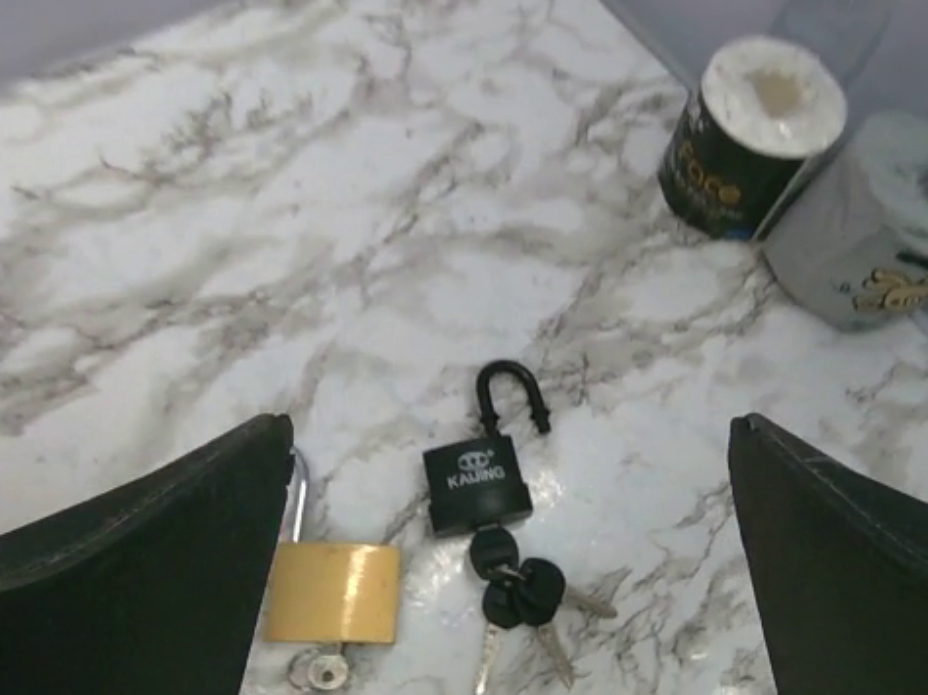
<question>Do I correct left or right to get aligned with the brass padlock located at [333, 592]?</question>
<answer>Left</answer>
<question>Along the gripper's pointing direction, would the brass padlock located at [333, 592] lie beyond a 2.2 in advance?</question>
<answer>Yes</answer>
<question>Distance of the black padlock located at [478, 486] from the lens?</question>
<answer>16.8 in</answer>
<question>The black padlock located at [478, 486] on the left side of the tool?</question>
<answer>Yes</answer>
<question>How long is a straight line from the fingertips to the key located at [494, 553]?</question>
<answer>11.4 in</answer>
